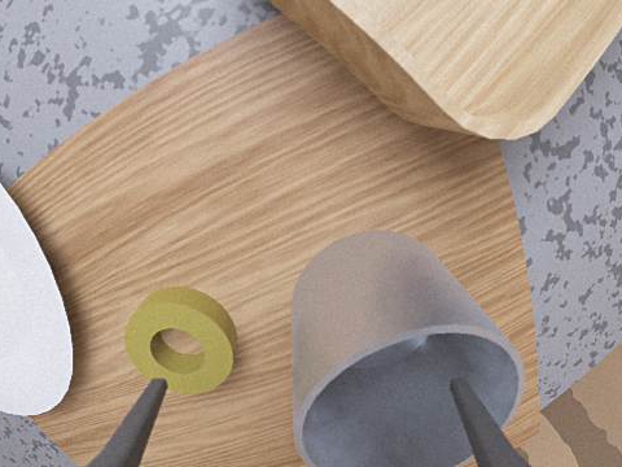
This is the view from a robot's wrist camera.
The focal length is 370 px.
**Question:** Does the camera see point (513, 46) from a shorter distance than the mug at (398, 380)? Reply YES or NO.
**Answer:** YES.

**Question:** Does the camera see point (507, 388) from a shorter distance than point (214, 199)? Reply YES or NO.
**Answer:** YES.

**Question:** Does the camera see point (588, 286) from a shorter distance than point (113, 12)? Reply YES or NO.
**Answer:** NO.

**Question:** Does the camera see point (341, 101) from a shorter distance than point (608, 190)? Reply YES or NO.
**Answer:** YES.

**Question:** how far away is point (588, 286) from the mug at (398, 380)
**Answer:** About 0.161 m.

